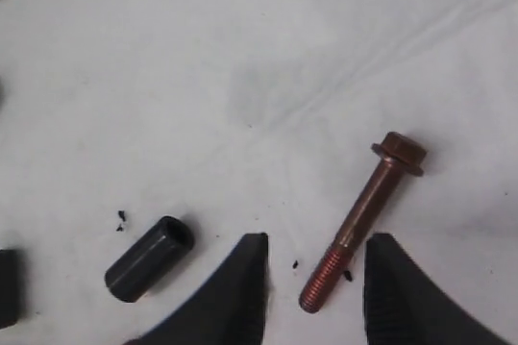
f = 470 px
Q1. What's the camera's distance to the sleeve? Give it in centimetres. Just the number.
A1. 18.1

Q2. What's the sleeve's width? Give it in centimetres. Just the number.
A2. 1.6

